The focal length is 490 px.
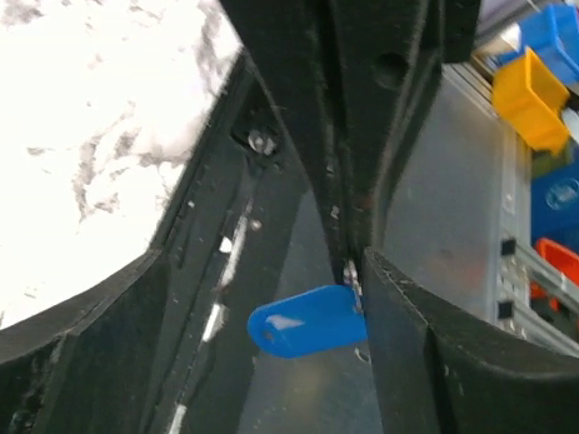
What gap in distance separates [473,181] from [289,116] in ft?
2.459

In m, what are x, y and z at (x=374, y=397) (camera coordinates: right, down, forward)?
(0.096, 0.204, 0.560)

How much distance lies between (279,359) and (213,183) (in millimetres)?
193

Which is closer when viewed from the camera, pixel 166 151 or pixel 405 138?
pixel 405 138

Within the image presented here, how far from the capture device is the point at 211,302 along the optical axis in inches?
18.67

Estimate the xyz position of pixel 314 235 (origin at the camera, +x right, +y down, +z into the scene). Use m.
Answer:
(0.029, 0.022, 0.574)

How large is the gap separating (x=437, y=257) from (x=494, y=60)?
1.713 feet

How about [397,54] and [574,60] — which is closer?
[397,54]

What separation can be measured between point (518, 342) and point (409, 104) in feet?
0.277

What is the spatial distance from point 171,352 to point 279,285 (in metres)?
0.136

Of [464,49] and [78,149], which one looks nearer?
[464,49]

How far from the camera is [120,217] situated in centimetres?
44.4

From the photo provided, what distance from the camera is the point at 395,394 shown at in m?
0.108

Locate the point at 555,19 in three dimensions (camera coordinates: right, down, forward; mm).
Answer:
(558, -414, 1009)

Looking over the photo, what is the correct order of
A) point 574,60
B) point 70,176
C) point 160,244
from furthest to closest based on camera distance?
1. point 574,60
2. point 160,244
3. point 70,176

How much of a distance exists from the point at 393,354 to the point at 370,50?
6.8 centimetres

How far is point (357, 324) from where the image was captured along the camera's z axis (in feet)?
0.506

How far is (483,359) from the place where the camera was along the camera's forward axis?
0.233 ft

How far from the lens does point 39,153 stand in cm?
41.5

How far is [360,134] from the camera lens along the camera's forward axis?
125 mm

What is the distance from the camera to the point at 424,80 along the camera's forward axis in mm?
148

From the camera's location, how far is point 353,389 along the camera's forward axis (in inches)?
21.51

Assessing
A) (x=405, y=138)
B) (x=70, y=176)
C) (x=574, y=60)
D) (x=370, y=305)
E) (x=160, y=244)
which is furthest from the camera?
(x=574, y=60)
